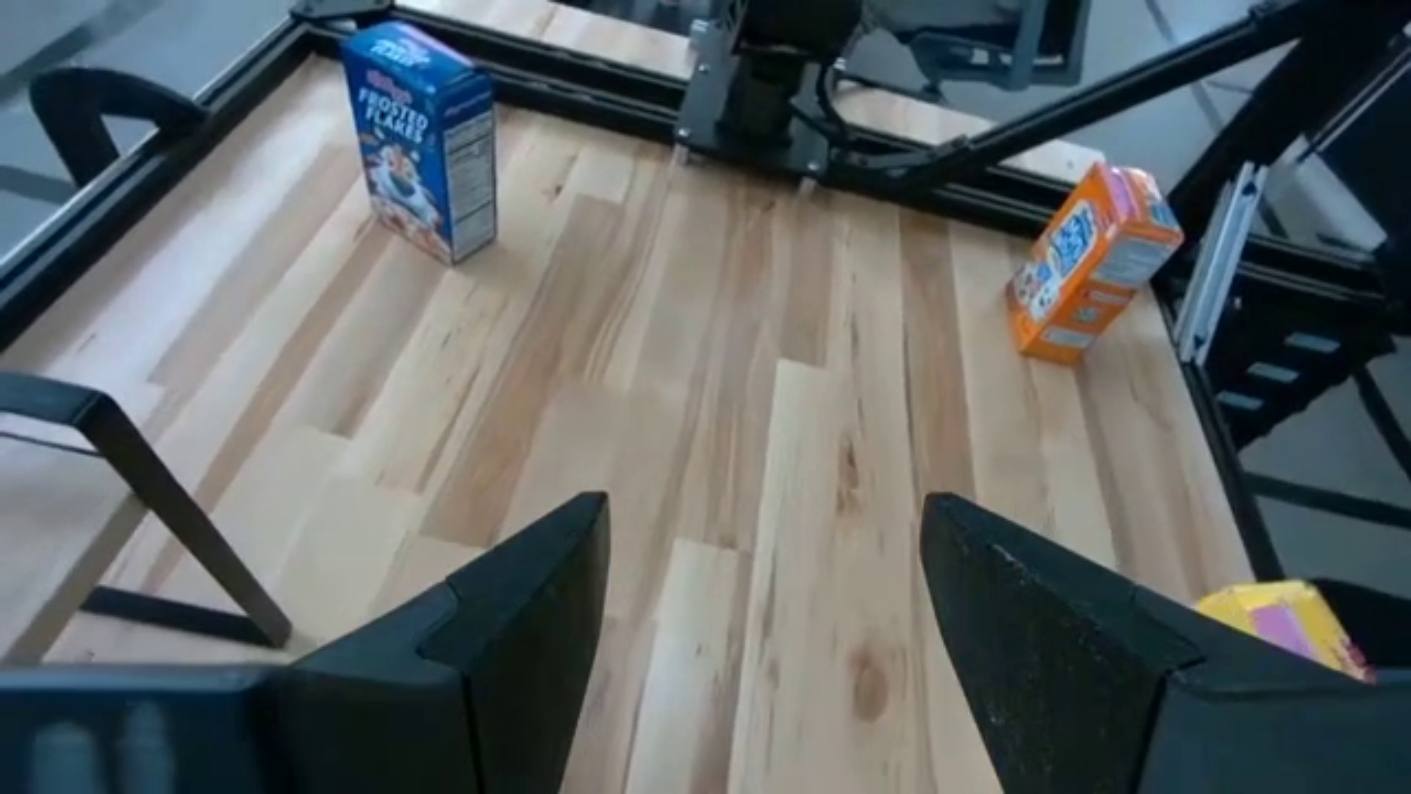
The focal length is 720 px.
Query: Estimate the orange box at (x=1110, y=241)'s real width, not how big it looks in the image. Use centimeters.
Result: ~7.9 cm
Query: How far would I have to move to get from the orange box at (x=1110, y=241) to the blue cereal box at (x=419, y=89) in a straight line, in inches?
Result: ~16.2 in
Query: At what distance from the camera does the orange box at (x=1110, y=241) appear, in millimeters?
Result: ~440 mm
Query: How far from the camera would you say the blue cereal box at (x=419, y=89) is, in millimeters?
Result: ~376 mm
